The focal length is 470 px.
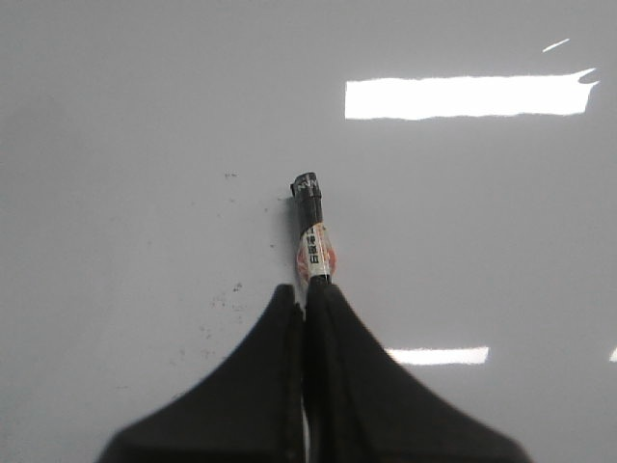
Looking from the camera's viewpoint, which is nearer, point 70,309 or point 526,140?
point 70,309

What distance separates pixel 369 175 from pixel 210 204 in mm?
133

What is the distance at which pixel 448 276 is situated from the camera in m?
0.366

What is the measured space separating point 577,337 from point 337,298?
31.4 centimetres

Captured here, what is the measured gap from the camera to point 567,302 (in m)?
0.361

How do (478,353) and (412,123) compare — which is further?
(412,123)

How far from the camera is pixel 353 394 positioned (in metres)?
0.071

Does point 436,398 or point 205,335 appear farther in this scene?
point 205,335

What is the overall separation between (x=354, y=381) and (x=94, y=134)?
38.8 centimetres

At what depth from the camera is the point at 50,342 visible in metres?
0.345

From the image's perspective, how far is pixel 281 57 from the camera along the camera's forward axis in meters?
0.428

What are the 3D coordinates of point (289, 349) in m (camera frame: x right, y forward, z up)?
(-0.004, 0.092, -0.027)

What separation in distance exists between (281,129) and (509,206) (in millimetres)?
198

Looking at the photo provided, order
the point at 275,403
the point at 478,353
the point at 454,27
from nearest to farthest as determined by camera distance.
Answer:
1. the point at 275,403
2. the point at 478,353
3. the point at 454,27

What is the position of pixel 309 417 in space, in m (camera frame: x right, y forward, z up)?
(0.000, 0.112, -0.049)

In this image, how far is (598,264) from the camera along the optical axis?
1.218 ft

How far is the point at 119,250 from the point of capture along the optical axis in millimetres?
369

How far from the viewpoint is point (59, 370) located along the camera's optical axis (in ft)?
1.109

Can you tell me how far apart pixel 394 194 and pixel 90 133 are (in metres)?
0.261

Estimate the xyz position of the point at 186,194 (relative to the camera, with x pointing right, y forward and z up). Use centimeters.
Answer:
(-10.0, 38.5, 1.3)

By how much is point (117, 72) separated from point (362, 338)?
1.318 ft

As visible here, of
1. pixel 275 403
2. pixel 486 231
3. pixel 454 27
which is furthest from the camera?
pixel 454 27

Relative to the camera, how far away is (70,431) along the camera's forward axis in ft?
1.064
